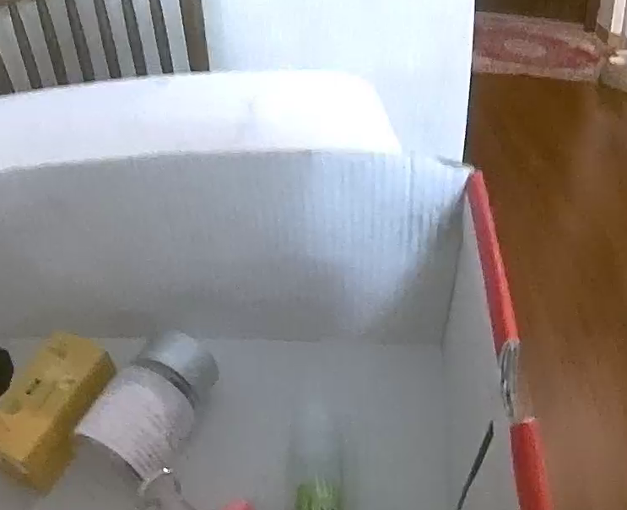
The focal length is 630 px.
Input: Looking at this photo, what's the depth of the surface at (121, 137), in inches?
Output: 19.3 inches.
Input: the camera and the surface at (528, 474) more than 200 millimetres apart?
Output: No.
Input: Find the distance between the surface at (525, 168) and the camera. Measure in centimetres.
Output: 182.5 centimetres.
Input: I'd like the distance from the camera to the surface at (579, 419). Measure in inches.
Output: 46.3 inches.
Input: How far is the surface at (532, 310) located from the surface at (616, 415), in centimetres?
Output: 31.8 centimetres.
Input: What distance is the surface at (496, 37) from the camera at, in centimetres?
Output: 248.8 centimetres.
